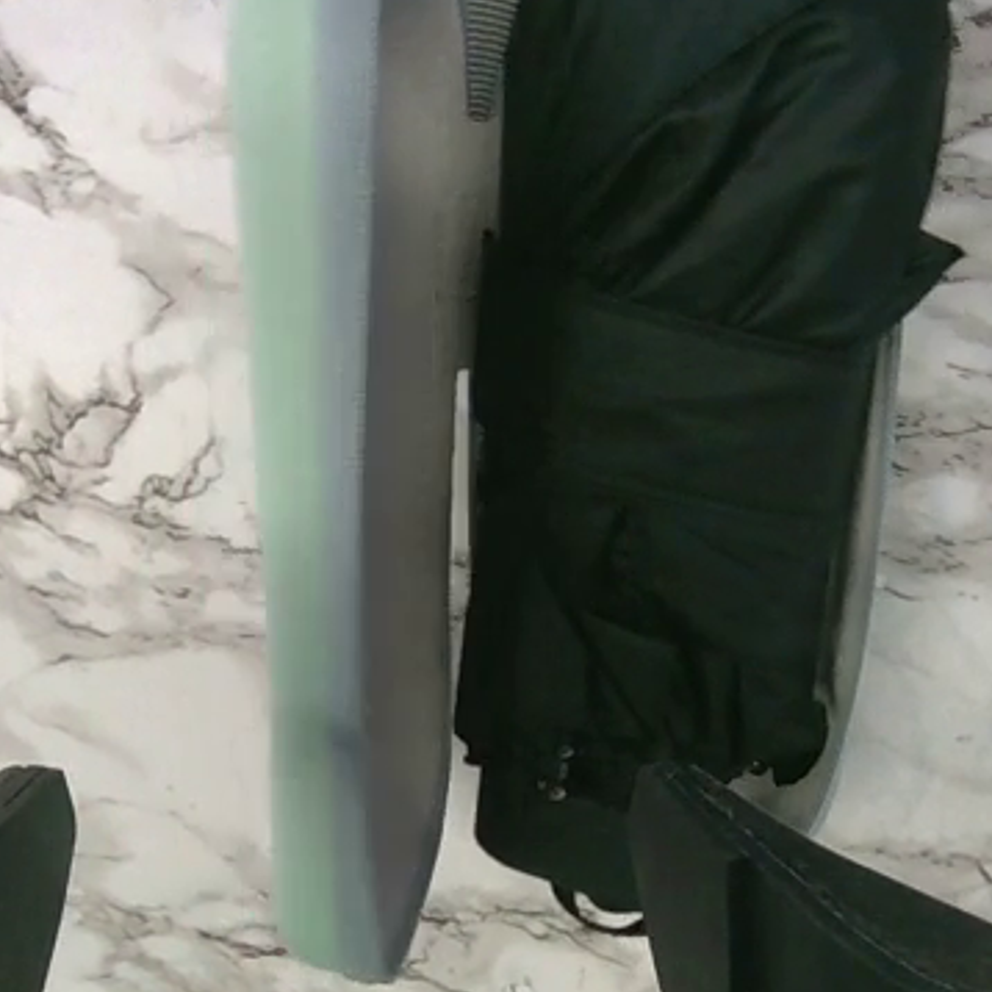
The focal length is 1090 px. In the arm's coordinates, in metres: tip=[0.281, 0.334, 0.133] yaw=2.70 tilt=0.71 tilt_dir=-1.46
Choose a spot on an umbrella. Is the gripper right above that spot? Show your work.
Umbrella: pixel (694, 397)
Going straight down, the gripper lands at: (500, 672)
Error right in the image ≈ 0.032 m
Error up in the image ≈ 0.050 m
Image right, in the arm's axes = (cos(yaw), sin(yaw)) = (cos(2.70), sin(2.70)) = (-0.904, 0.427)
Image up, in the arm's axes = (-sin(yaw), cos(yaw)) = (-0.427, -0.904)
Move = error right × image right + error up × image up = 0.032 × (-0.904, 0.427) + 0.050 × (-0.427, -0.904) = (-0.050, -0.032) m
New position = tip + move = (0.281, 0.334) + (-0.050, -0.032) = (0.231, 0.302) m
Length of the move = √((-0.050)² + (-0.032)²) = 0.059 m
Lined up (within 0.02 m)? 0.059 ≥ 0.02, so no
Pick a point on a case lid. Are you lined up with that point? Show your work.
Case lid: pixel (347, 480)
Going straight down, the gripper lands at: (500, 672)
Error right in the image ≈ -0.005 m
Error up in the image ≈ 0.042 m
Image right, in the arm's axes = (cos(yaw), sin(yaw)) = (cos(2.70), sin(2.70)) = (-0.904, 0.427)
Image up, in the arm's axes = (-sin(yaw), cos(yaw)) = (-0.427, -0.904)
Move = error right × image right + error up × image up = -0.005 × (-0.904, 0.427) + 0.042 × (-0.427, -0.904) = (-0.013, -0.040) m
New position = tip + move = (0.281, 0.334) + (-0.013, -0.040) = (0.268, 0.294) m
Length of the move = √((-0.013)² + (-0.040)²) = 0.042 m
Lined up (within 0.02 m)? 0.042 ≥ 0.02, so no
